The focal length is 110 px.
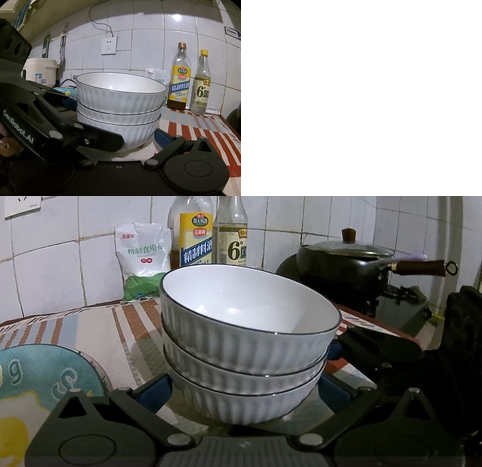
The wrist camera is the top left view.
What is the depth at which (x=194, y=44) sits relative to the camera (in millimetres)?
342

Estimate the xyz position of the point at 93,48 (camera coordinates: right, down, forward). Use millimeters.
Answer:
(-140, -315, 570)

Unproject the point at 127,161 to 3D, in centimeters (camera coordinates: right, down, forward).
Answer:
(0.5, 3.3, 5.9)

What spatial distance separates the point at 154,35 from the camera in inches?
16.27

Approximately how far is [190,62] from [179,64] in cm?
5.3

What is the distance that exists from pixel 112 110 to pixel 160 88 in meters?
0.081

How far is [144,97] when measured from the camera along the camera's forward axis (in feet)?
0.300

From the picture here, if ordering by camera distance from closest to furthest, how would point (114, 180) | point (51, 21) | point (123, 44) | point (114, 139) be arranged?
point (114, 180), point (114, 139), point (123, 44), point (51, 21)

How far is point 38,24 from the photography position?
0.640 meters

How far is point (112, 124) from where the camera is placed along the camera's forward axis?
0.098 meters

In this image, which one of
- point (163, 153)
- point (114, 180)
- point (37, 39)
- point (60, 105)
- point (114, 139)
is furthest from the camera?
point (37, 39)

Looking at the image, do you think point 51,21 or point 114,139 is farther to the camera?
point 51,21

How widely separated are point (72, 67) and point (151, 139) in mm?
687

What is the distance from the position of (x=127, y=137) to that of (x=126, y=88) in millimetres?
106

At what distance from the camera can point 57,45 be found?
2.355 ft

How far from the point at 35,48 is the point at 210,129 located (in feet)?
5.252

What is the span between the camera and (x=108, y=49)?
1.722 feet

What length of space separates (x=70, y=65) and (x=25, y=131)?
0.752m

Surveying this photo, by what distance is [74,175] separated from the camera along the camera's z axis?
0.045 metres

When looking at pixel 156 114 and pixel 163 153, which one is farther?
pixel 156 114

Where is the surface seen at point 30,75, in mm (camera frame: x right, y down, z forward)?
(-542, -179, 514)

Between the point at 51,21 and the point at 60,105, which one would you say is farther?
the point at 51,21

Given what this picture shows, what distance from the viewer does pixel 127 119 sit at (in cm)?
9.7
